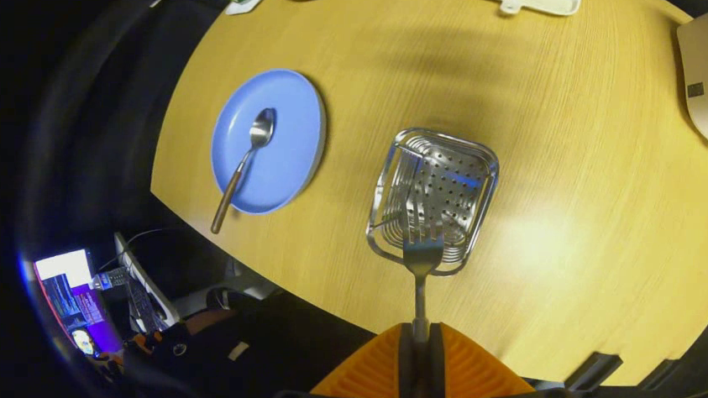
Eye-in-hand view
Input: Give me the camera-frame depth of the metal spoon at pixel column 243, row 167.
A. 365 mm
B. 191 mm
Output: A
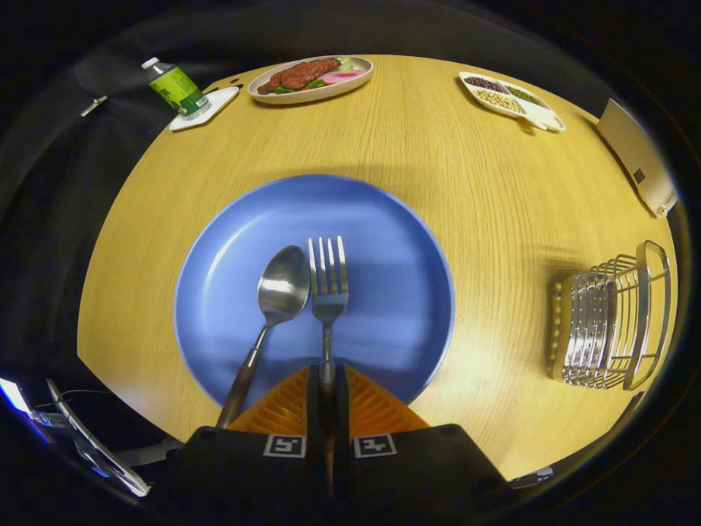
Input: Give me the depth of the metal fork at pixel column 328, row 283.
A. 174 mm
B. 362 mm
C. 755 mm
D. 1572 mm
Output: A
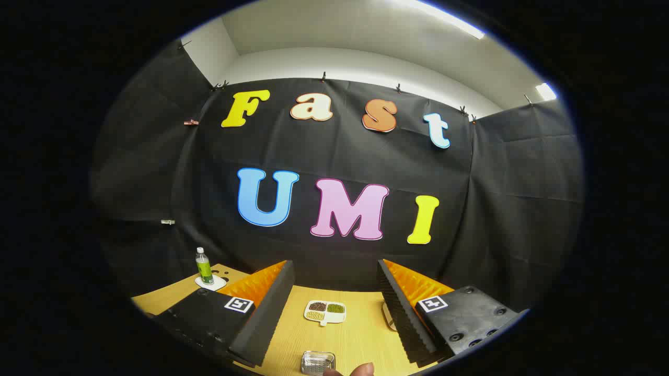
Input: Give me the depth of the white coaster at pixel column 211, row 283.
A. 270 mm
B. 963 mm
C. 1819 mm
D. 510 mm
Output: D
